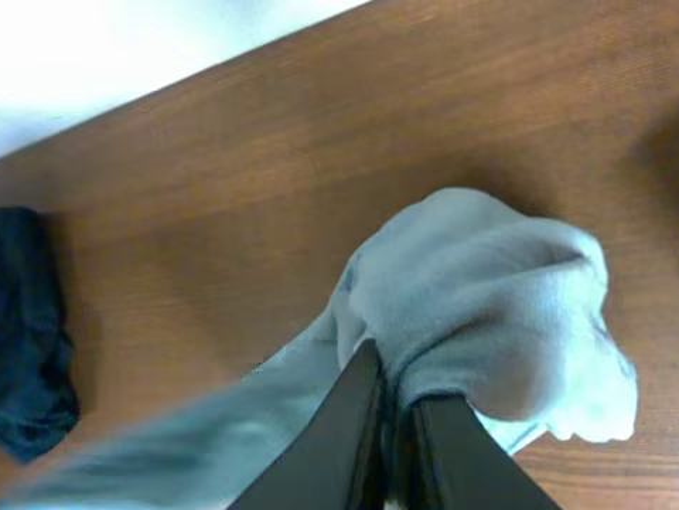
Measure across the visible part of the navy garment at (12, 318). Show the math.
Actual size ≈ 29.0 cm
Edge pixels: (12, 208), (12, 454)
Size in the image = 454 - 208 = 246 px
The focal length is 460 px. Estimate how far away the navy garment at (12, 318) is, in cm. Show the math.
Distance from the camera = focal length * actual size / size in the image = 460 * 29.0 / 246 = 54.2 cm
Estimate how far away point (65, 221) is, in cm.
58.3
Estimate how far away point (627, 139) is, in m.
0.33
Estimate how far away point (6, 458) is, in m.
0.64
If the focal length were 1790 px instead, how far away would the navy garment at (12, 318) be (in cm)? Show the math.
Distance from the camera = focal length * actual size / size in the image = 1790 * 29.0 / 246 = 211.0 cm
